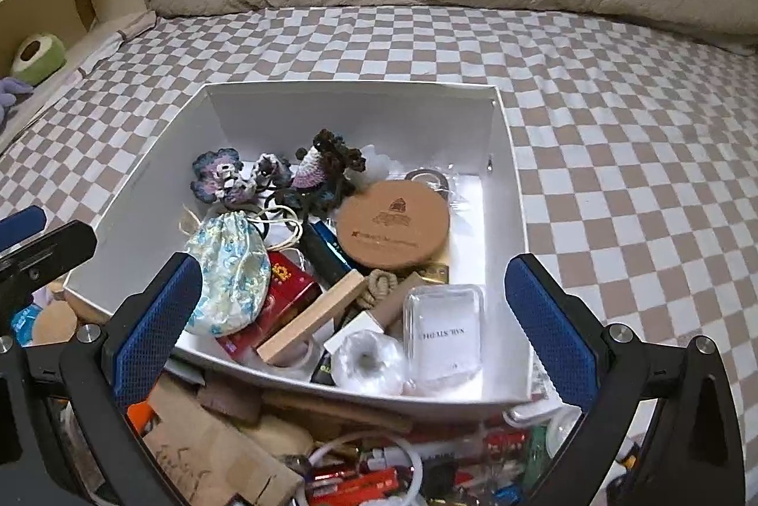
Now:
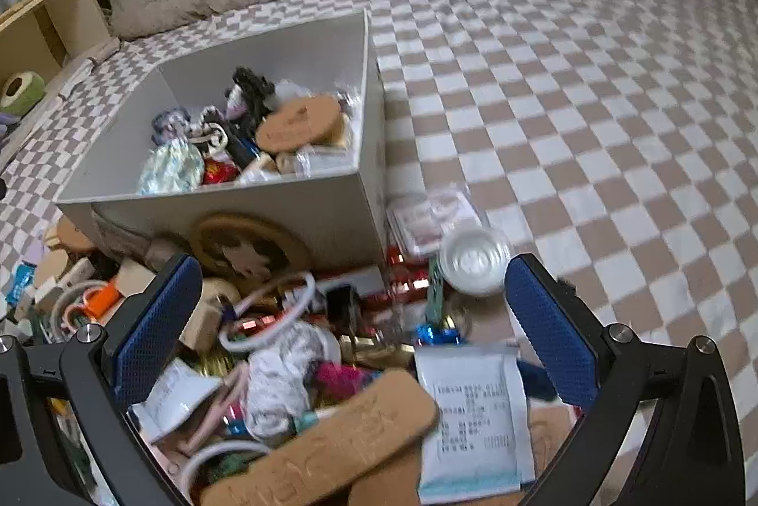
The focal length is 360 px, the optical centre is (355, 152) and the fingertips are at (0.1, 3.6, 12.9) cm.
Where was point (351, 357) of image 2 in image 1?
out of view
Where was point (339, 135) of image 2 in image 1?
[443, 249]
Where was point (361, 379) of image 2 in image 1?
out of view
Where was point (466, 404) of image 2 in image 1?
out of view
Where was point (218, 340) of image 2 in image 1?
[291, 501]
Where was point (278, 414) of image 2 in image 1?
out of view
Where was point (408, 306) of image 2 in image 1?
[502, 469]
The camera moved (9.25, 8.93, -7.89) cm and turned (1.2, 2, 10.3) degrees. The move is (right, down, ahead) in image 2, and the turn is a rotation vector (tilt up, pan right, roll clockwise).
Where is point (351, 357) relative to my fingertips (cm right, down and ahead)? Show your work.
In image 1: out of view, so can't triangulate
Depth ≈ 20.2 cm
Right of the camera ≈ -0.3 cm
Down from the camera ≈ 13.0 cm
Offset = (right, down, depth) − fingertips = (-0.3, 13.0, 20.2) − (0.1, 3.6, 12.9) = (-0.4, 9.4, 7.3) cm
If I closed now, would that point be between the fingertips? no
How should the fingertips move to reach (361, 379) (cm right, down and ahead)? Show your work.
In image 1: out of view, so can't triangulate
Depth ≈ 18.0 cm
Right of the camera ≈ 0.3 cm
Down from the camera ≈ 13.2 cm
Offset = (right, down, depth) − fingertips = (0.3, 13.2, 18.0) − (0.1, 3.6, 12.9) = (0.2, 9.6, 5.1) cm
If I closed now, would that point be between the fingertips? no
